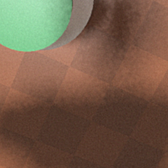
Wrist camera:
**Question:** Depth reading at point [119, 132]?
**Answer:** 261 millimetres

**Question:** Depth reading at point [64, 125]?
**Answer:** 259 millimetres

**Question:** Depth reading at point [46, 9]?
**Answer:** 102 millimetres

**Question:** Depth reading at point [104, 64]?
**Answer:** 243 millimetres

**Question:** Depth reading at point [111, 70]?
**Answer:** 244 millimetres

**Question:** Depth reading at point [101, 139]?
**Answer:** 263 millimetres

